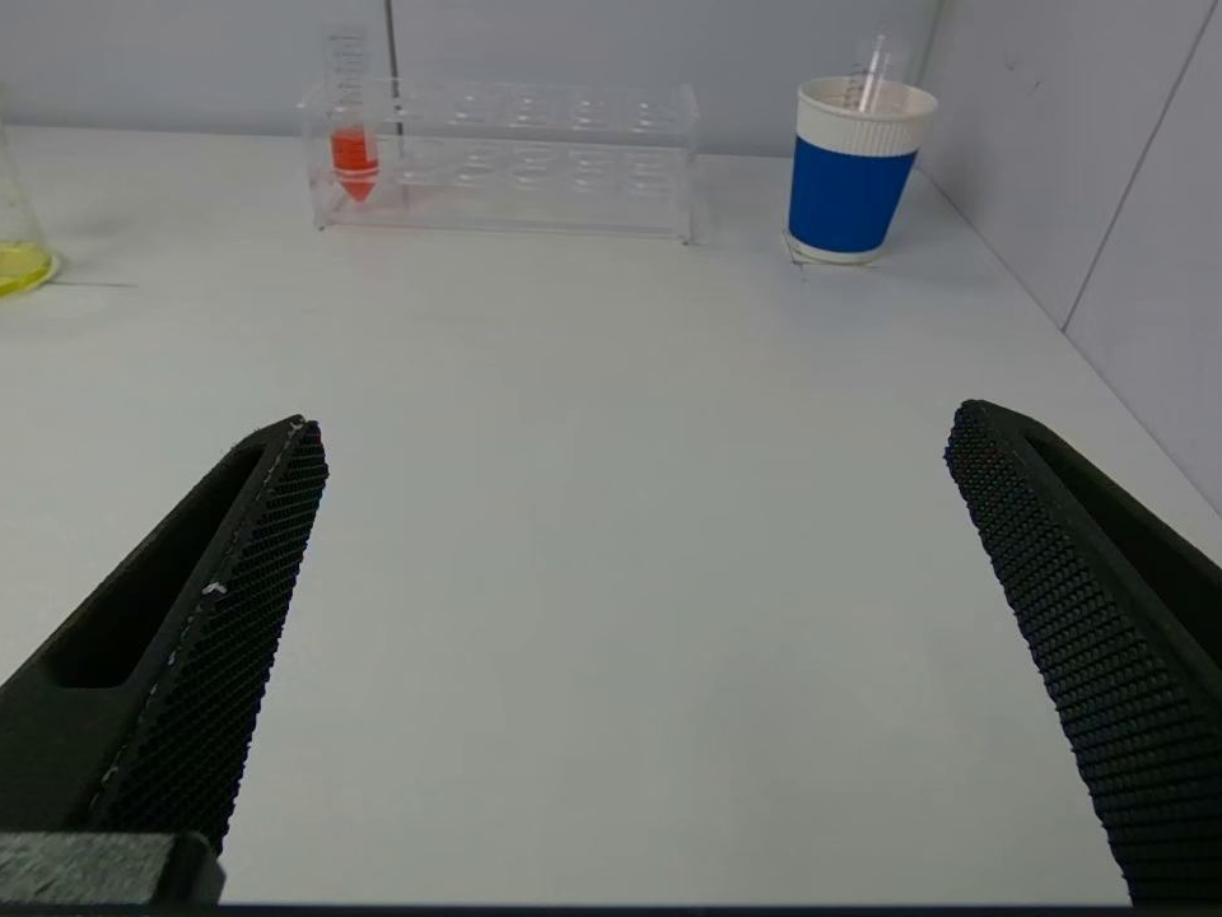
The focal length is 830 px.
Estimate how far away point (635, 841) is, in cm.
21.8
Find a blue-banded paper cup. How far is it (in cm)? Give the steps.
Location: (857, 144)
Edges: (852, 262), (866, 111)
Size in the image = √((866 - 852)² + (262 - 111)²) = 152 px
Actual size ≈ 8.9 cm
Depth = focal length · actual size / size in the image = 830 · 8.9 / 152 = 48.6 cm
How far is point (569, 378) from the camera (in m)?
0.393
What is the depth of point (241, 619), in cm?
9.4
